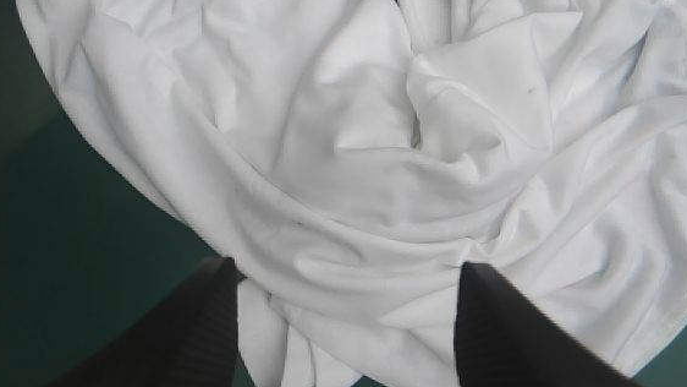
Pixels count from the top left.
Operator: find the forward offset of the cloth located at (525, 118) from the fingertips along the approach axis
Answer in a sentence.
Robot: Projected onto the approach axis, the distance from the fingertips to the cloth located at (525, 118) comes to 25.0 cm.
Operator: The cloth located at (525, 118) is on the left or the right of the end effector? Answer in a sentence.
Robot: Relative to the gripper, the cloth located at (525, 118) is on the right.
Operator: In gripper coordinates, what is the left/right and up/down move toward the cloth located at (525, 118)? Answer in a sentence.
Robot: To center the cloth located at (525, 118) on the tool axis, the gripper moves 11.2 cm to the right and 4.3 cm down.
